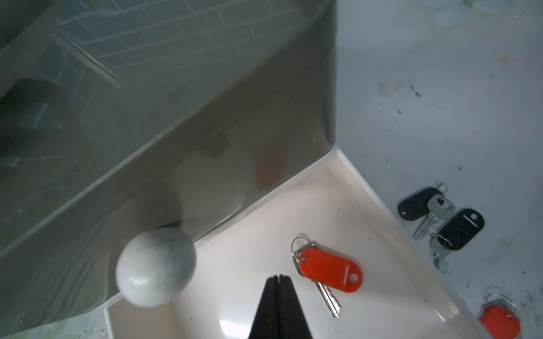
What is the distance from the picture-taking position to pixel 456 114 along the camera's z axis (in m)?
0.231

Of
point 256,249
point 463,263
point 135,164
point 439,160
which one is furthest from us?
point 439,160

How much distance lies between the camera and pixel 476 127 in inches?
8.72

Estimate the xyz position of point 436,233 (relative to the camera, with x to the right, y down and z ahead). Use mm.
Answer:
(173, 58, 203)

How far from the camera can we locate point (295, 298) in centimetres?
7.7

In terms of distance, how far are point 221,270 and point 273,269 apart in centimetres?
4.6

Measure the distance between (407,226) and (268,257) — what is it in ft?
0.531

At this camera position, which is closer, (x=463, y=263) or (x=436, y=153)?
(x=463, y=263)

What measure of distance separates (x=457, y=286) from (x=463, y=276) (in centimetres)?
1.2

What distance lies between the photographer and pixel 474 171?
0.689 ft

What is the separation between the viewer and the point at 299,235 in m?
0.158

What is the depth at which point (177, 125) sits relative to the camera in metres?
0.047

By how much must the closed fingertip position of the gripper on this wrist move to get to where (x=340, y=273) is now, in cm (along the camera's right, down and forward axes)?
(4.9, 1.7, 4.6)

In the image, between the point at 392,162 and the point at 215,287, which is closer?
the point at 215,287

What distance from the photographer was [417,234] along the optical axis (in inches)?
8.17

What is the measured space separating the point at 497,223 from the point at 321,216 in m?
0.190

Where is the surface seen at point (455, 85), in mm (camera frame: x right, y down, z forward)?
(230, -107, 241)

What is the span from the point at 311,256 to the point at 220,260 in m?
0.079

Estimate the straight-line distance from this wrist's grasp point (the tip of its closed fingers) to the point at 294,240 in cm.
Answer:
6.5

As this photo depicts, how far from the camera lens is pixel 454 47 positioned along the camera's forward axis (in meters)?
0.254

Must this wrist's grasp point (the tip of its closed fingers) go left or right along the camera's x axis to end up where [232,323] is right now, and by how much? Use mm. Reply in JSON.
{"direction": "left", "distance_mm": 37}

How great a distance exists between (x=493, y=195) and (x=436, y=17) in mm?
242

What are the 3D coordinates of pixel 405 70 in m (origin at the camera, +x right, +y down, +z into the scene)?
(0.182, -0.135, 0.264)

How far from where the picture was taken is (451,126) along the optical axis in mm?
229

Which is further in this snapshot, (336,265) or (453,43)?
(453,43)

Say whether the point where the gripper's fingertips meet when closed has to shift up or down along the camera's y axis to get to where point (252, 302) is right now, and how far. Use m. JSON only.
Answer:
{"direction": "down", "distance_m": 0.050}

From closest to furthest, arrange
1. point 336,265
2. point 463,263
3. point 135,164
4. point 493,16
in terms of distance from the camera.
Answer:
1. point 135,164
2. point 336,265
3. point 463,263
4. point 493,16
